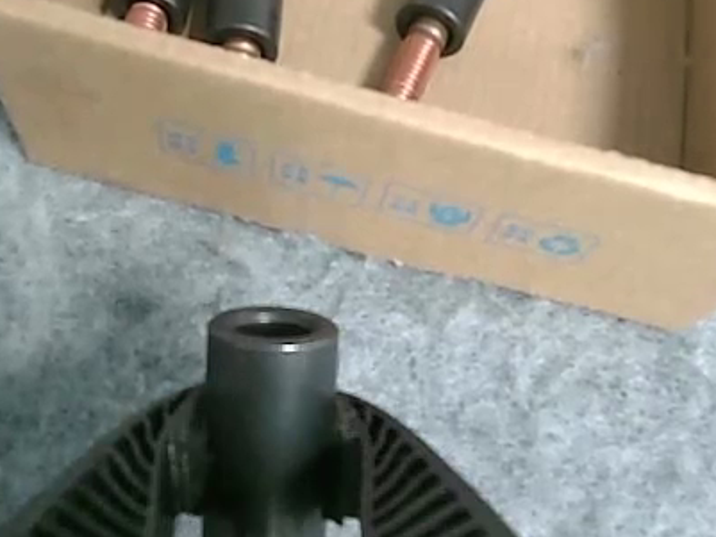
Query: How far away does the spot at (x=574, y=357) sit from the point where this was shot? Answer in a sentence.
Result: That's 175 mm.
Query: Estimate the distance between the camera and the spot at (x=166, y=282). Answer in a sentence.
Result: I'd estimate 168 mm.
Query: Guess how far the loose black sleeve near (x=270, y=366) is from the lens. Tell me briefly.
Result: About 112 mm.
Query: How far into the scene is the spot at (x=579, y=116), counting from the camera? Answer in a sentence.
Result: I'd estimate 203 mm.
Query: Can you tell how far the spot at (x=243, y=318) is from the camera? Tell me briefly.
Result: Depth: 123 mm.
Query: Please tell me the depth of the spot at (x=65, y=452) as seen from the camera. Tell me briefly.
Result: Maybe 151 mm.
